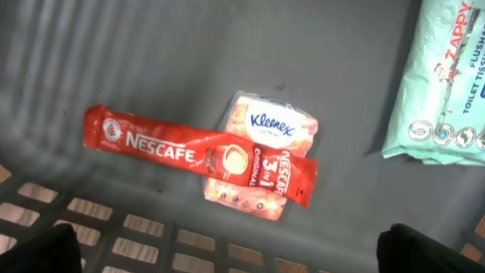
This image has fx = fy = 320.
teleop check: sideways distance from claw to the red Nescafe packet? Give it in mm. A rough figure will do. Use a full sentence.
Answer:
The TCP must translate sideways to align with the red Nescafe packet, by 10 mm to the left.
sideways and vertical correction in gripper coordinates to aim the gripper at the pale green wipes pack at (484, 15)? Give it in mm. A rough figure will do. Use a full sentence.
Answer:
Aligning the claw with the pale green wipes pack at (484, 15) in the gripper frame takes 146 mm to the right and 49 mm up.
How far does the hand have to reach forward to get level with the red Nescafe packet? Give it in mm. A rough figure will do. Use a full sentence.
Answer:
To be level with the red Nescafe packet, the gripper must still advance 101 mm.
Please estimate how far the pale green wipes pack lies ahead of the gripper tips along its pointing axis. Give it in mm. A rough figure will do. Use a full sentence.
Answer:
To be level with the pale green wipes pack, the gripper must still advance 125 mm.
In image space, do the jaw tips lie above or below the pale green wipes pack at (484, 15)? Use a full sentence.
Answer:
The jaw tips appear below the pale green wipes pack at (484, 15) in the camera image.
